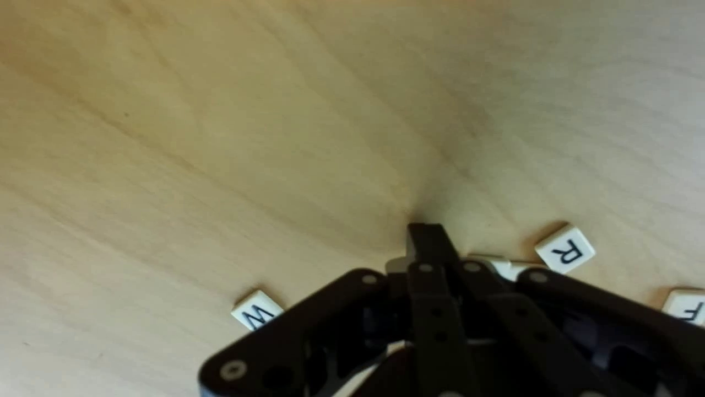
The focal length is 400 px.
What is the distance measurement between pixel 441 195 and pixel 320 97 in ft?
0.205

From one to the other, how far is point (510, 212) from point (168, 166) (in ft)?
0.462

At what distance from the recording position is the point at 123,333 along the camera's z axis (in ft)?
0.660

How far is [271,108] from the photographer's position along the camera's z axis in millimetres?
150

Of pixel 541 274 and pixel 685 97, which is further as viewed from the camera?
pixel 685 97

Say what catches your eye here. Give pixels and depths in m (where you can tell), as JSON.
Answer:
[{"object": "cropped tile", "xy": [688, 307], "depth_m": 0.186}, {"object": "pale tiles", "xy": [501, 266]}]

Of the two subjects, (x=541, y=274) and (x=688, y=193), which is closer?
(x=541, y=274)

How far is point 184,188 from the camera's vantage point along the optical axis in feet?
0.542

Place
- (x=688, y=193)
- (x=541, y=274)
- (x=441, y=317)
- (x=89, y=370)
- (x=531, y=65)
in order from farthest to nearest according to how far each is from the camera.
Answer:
(x=89, y=370)
(x=688, y=193)
(x=531, y=65)
(x=541, y=274)
(x=441, y=317)

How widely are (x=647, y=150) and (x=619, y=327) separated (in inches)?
3.52

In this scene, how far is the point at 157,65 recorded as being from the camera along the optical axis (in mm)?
144

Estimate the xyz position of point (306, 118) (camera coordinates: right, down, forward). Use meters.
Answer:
(-0.018, -0.031, 0.152)

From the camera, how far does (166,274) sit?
185 millimetres

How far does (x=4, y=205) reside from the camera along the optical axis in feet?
0.557

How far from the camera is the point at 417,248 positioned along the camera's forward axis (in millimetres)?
146

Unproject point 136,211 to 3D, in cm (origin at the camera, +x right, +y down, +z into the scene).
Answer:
(-9.2, 0.4, 17.0)

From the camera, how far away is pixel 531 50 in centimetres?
14.0

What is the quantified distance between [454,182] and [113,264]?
0.155m
